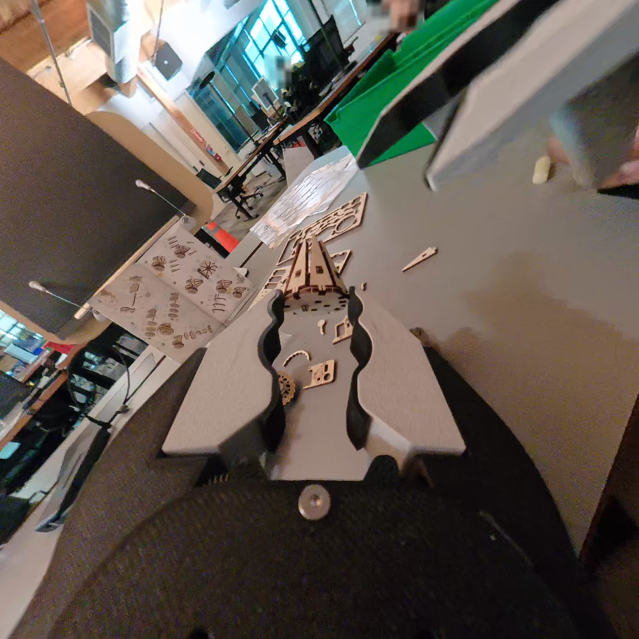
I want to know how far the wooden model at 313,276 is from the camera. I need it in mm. 123 millimetres
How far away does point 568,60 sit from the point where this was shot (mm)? 67 millimetres
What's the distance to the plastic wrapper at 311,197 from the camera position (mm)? 592 millimetres
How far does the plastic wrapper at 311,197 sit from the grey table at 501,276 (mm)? 491 millimetres
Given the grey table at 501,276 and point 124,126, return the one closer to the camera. the grey table at 501,276
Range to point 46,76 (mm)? 3974 millimetres
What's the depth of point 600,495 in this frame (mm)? 105 millimetres
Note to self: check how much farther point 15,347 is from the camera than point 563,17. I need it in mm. 3639 millimetres
